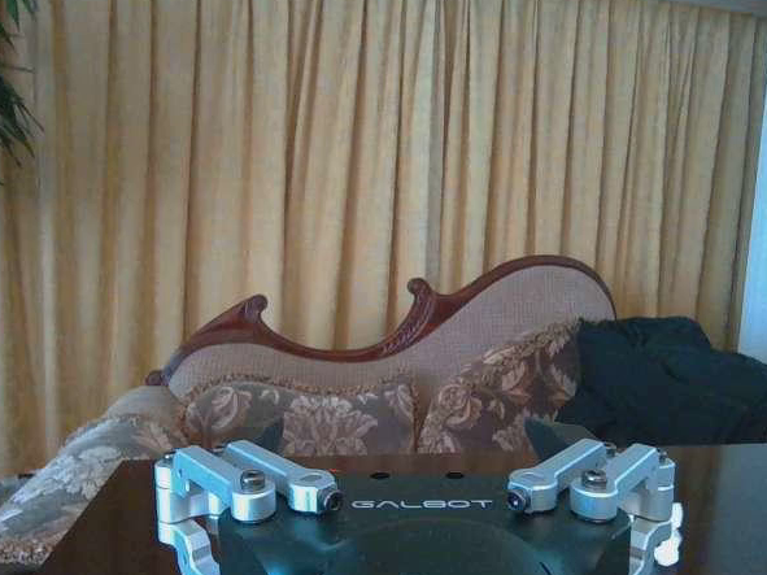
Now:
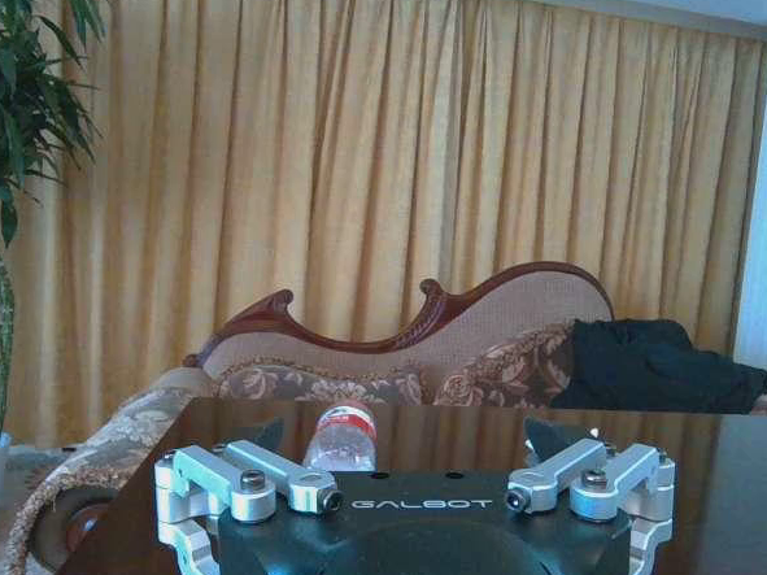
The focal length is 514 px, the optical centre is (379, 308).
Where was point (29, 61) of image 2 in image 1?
out of view
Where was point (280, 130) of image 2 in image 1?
[249, 118]
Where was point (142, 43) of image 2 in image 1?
[88, 23]
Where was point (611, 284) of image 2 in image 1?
[608, 277]
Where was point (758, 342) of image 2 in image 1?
[765, 331]
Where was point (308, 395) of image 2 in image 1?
[286, 414]
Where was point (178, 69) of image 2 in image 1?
[131, 52]
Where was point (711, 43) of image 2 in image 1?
[705, 18]
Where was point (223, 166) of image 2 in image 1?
[187, 160]
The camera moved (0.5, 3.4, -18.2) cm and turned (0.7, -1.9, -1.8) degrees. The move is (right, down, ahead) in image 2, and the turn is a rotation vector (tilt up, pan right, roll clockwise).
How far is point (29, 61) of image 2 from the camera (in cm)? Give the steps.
Same point in image 1: out of view, so can't triangulate
Depth ≈ 158.7 cm
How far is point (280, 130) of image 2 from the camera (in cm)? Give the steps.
Same point in image 1: (249, 118)
Lens distortion: small
Corrected for the turn = (249, 118) rotated by (-0.7, 1.9, 1.8) degrees = (273, 123)
Parallax in x = 273 − 280 = -7 px, too small to triangulate
Depth ≈ 235.4 cm
